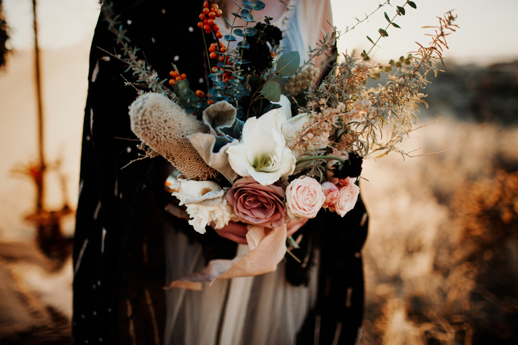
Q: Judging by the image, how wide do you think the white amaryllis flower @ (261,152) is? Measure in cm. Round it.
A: 8 centimeters
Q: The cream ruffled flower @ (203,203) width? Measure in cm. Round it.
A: 9 centimeters
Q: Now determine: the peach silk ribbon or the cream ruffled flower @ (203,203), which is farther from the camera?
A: The peach silk ribbon
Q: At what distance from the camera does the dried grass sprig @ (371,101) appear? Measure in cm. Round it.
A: 45 centimeters
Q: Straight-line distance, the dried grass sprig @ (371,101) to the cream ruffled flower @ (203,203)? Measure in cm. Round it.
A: 28 centimeters
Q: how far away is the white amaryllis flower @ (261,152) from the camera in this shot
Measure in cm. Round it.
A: 40 centimeters
